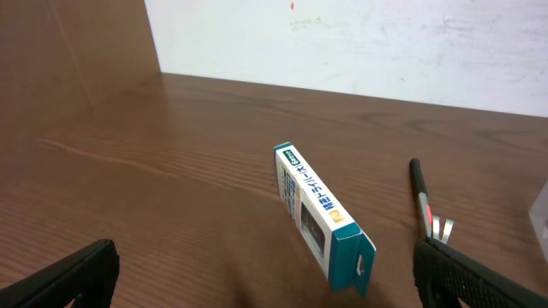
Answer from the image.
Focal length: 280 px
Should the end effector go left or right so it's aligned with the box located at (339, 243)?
The answer is right.
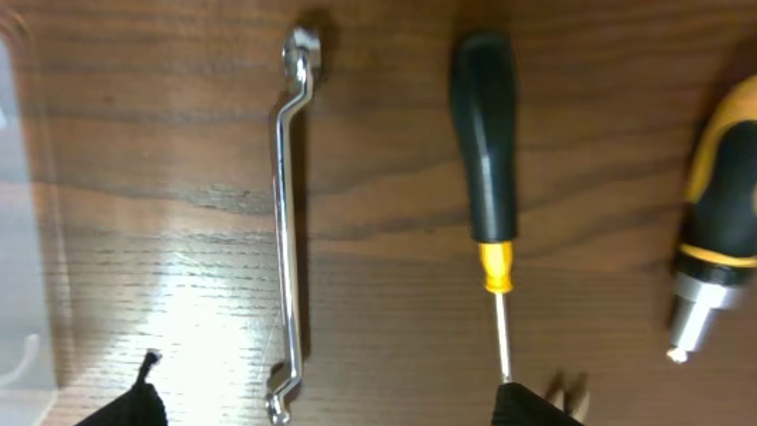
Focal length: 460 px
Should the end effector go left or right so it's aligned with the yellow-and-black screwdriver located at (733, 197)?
The answer is right.
